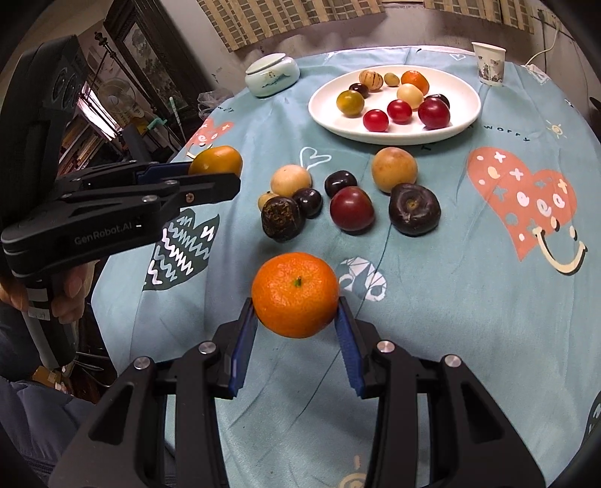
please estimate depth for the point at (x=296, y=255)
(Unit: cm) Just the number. 11.6
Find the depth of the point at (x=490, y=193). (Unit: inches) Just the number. 6.4
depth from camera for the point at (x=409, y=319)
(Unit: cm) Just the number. 15.0
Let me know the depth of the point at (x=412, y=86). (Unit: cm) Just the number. 22.9
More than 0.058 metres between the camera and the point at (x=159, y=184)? Yes.
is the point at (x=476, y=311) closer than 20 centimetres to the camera Yes.
